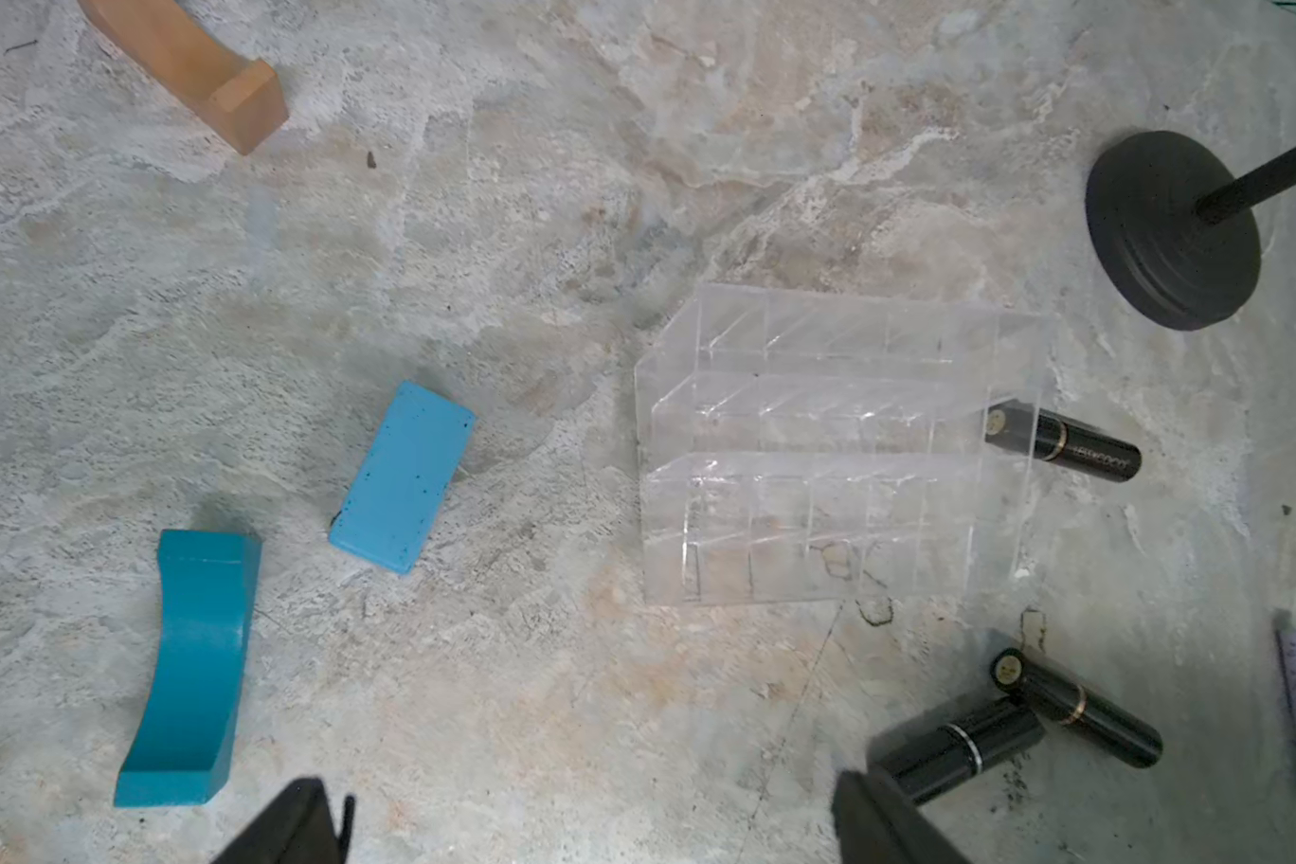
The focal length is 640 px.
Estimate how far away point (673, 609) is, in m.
0.258
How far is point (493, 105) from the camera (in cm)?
28.0
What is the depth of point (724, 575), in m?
0.266
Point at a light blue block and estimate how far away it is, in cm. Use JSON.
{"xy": [381, 524], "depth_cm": 20.8}
